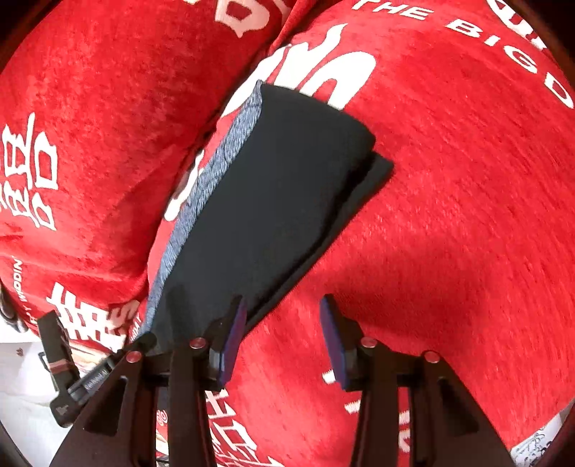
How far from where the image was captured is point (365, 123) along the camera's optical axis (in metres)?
0.122

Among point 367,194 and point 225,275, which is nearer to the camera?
point 367,194

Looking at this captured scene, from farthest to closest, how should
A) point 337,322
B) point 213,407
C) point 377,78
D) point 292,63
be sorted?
point 213,407
point 292,63
point 377,78
point 337,322

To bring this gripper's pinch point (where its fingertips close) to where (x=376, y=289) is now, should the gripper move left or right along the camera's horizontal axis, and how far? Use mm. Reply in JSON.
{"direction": "right", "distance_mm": 52}

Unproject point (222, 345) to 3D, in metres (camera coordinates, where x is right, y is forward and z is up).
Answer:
(-0.022, 0.075, -0.038)

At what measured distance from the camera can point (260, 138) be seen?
17.0 cm

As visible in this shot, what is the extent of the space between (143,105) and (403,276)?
307 mm

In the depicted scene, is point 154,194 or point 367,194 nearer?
point 367,194

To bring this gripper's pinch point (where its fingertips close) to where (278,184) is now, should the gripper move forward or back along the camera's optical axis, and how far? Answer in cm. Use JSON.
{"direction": "forward", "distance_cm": 2.8}

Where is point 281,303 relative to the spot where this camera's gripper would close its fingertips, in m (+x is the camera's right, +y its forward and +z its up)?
(-0.001, 0.029, -0.006)

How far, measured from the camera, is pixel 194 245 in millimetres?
236

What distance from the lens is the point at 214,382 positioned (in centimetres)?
6.3

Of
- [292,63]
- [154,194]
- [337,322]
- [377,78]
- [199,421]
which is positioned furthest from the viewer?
[154,194]

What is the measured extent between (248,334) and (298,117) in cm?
17.9

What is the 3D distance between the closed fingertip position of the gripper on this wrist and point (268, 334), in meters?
0.050

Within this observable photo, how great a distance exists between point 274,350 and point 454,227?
0.150 m

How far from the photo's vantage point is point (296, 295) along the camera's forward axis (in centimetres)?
15.0

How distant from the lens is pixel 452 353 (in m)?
0.080

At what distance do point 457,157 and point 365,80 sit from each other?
0.090m

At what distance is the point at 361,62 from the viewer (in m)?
0.123

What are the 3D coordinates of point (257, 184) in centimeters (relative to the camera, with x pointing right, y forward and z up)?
(-1.9, 17.2, 4.9)

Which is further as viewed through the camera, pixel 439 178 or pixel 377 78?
pixel 377 78

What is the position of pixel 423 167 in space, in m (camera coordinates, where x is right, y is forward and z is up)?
(0.078, 0.098, 0.043)

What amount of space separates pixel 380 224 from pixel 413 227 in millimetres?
19

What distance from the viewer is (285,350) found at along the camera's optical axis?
0.499 ft

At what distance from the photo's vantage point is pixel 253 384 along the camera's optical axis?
0.174 meters

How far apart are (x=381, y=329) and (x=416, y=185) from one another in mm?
82
